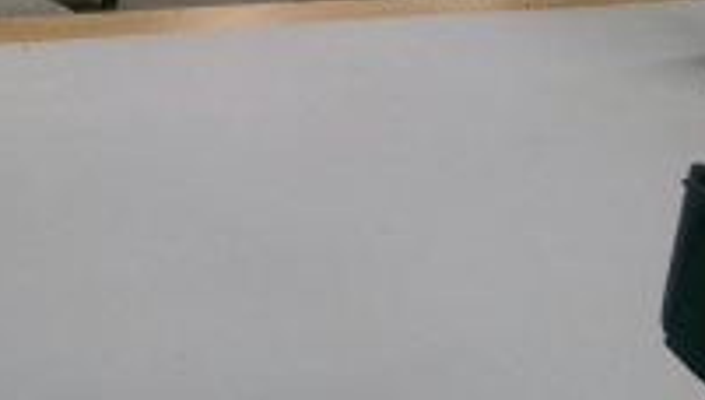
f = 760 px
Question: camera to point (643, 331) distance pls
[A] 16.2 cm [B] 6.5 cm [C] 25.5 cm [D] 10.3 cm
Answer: [C]

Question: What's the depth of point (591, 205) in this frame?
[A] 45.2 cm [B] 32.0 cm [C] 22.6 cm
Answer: [B]

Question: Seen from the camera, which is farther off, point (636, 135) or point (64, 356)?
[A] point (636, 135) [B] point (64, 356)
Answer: [A]

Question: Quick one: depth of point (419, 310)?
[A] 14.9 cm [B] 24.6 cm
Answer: [B]

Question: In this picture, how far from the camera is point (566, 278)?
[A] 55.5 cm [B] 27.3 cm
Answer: [B]

